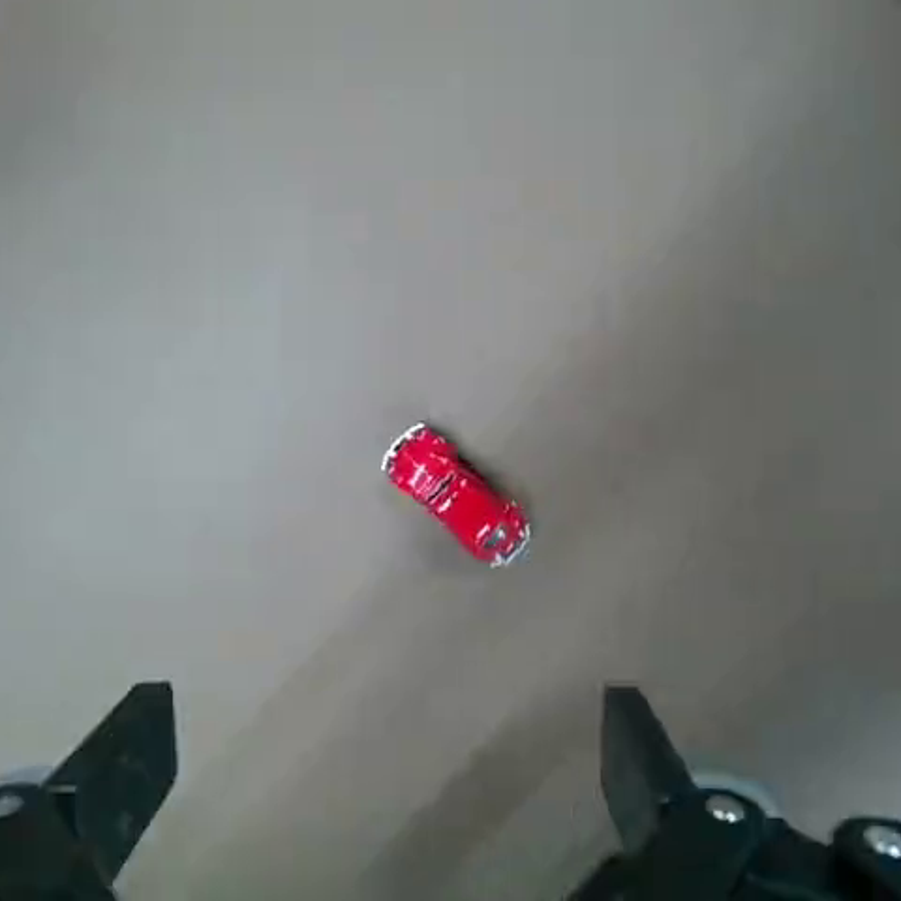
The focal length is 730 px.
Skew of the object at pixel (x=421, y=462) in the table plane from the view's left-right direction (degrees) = 43
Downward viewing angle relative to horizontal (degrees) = 81
